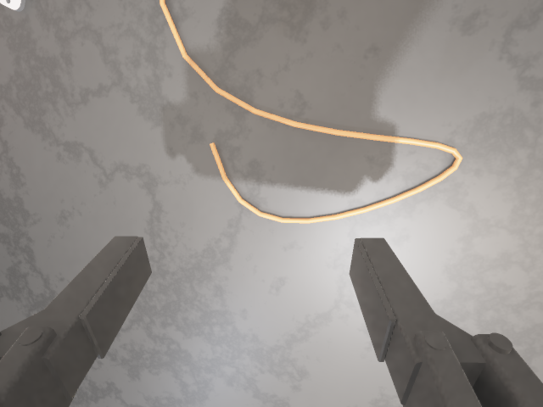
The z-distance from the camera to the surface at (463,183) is 165 millimetres.
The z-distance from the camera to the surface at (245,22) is 172 millimetres.
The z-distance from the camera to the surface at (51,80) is 212 millimetres.
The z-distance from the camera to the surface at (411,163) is 169 millimetres.
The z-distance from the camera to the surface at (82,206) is 231 millimetres.
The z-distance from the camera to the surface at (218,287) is 219 millimetres.
